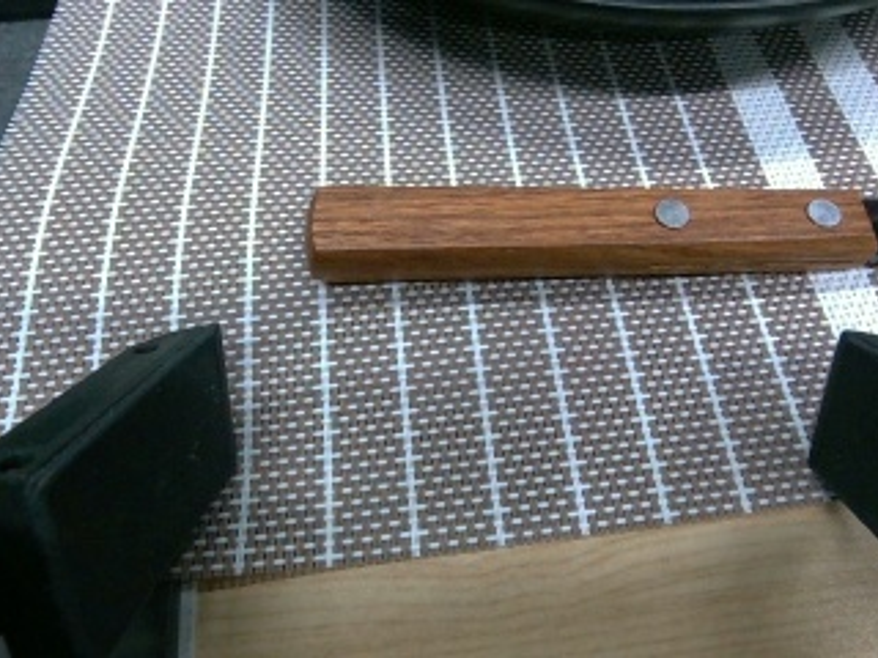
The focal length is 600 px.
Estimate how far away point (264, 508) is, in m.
0.090
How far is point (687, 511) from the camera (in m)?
0.091
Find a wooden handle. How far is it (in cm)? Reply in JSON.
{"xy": [390, 234], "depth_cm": 9.9}
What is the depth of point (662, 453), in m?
0.095
